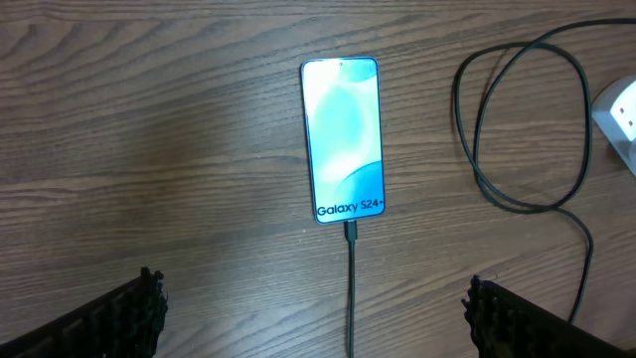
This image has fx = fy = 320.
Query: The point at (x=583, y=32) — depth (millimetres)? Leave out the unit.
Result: 372
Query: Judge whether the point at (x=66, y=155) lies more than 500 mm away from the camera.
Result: Nope
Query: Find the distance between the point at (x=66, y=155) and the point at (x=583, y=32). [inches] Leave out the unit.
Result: 21.8
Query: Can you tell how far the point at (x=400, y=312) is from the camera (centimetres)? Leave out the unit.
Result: 37.6
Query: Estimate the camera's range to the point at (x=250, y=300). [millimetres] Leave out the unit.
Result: 330
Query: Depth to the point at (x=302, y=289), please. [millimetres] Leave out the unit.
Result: 341
